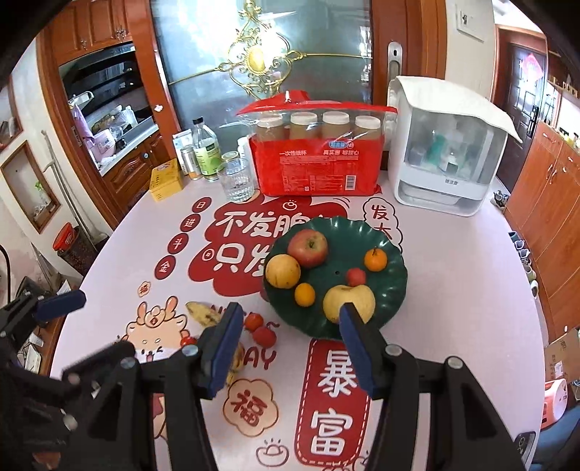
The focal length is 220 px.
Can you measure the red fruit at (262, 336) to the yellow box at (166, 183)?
0.540 meters
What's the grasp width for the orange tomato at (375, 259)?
0.041 meters
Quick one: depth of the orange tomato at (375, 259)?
0.346 meters
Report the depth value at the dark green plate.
0.408 meters
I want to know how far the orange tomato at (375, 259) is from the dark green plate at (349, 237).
0.078 meters
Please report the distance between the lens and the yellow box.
0.570 meters
